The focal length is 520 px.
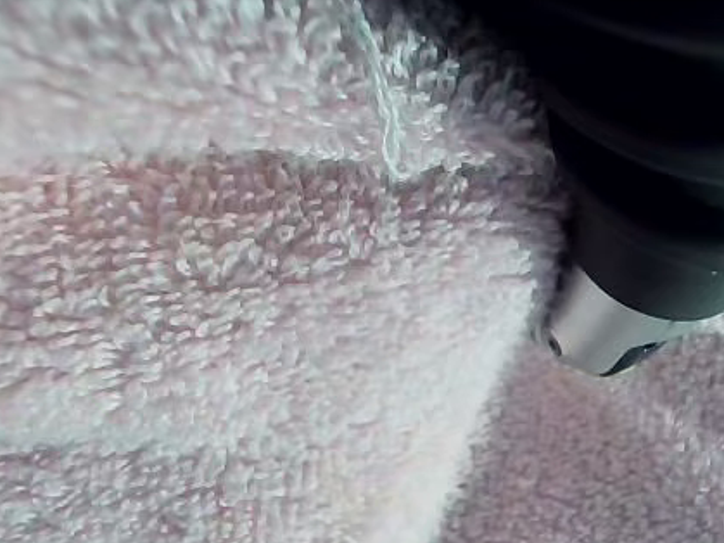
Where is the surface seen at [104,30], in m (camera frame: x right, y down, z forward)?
(-0.037, -0.035, 0.082)

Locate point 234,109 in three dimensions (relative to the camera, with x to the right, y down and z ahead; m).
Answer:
(-0.021, -0.027, 0.089)

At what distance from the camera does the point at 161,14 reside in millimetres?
82

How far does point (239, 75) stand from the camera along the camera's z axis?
87 mm

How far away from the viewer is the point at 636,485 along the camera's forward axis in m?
0.092

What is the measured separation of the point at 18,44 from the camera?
8.1cm

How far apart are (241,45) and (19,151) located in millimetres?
43

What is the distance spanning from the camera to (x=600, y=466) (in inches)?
3.61

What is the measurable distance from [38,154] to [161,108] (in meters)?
0.024

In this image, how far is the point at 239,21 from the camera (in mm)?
84

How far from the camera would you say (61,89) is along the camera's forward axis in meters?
0.087

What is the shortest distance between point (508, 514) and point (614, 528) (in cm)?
2.1

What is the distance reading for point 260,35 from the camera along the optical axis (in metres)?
0.085

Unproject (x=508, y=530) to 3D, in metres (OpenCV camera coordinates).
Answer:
(0.028, 0.049, 0.095)

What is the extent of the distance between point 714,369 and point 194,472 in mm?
89

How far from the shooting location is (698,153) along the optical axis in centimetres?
6.4

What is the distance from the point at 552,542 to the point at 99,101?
0.111 m
